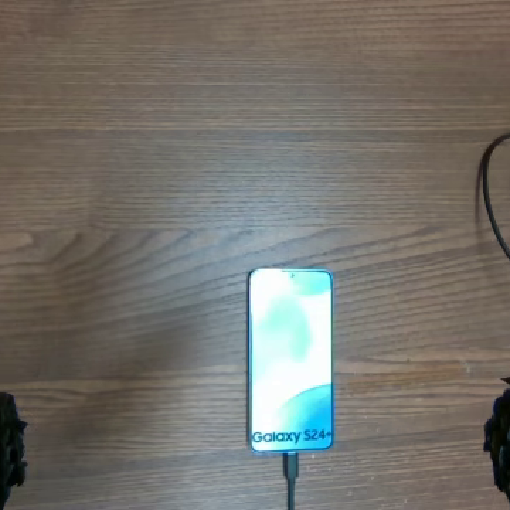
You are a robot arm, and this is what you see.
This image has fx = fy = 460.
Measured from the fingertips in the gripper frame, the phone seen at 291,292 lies 4.3 centimetres to the right, 13.6 centimetres down and 28.1 centimetres forward.
